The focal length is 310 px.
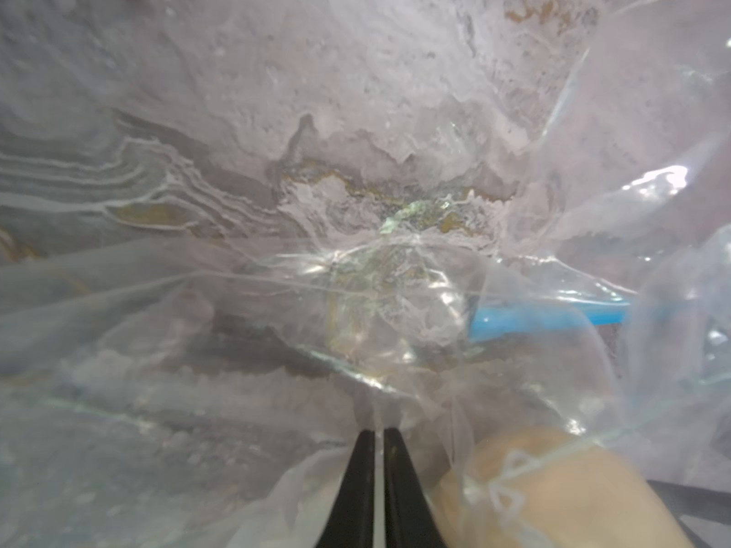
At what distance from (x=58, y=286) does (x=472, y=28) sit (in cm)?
12.2

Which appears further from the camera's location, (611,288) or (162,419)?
(611,288)

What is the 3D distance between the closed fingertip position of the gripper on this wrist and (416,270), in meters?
0.052

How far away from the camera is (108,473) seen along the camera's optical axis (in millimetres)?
82

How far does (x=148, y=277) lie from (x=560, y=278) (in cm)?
14.0

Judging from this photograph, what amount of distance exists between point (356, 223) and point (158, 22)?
0.059m

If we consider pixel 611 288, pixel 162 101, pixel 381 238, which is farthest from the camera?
pixel 611 288

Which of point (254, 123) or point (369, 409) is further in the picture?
point (369, 409)

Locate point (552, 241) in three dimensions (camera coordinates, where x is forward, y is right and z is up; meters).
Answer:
(0.117, 0.073, 0.012)

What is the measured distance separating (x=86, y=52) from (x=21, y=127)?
0.019m

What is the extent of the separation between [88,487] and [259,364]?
0.157 ft

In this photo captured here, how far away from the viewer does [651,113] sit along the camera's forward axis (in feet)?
0.396

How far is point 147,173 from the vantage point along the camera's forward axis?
0.234 feet

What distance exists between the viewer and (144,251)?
2.93 inches

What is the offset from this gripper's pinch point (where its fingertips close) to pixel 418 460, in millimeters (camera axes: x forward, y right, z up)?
(20, 15, -16)

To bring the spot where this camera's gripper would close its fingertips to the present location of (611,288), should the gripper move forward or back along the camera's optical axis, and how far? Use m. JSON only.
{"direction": "forward", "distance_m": 0.040}

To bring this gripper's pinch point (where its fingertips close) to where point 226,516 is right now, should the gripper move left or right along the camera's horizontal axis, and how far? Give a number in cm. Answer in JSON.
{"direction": "left", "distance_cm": 4.6}

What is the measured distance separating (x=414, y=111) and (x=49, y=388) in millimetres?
111

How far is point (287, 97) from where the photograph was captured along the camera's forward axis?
0.077 m

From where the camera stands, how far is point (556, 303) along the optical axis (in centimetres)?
12.5

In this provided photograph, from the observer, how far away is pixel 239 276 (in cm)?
8.2

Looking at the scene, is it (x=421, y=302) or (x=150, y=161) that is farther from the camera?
(x=421, y=302)

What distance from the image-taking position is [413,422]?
0.368ft

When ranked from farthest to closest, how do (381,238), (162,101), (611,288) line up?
(611,288) > (381,238) > (162,101)

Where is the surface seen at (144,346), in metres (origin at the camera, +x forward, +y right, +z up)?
(0.079, -0.054, -0.017)

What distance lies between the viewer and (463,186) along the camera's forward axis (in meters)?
0.099

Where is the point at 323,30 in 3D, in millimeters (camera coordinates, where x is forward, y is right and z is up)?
(76, -10, 57)
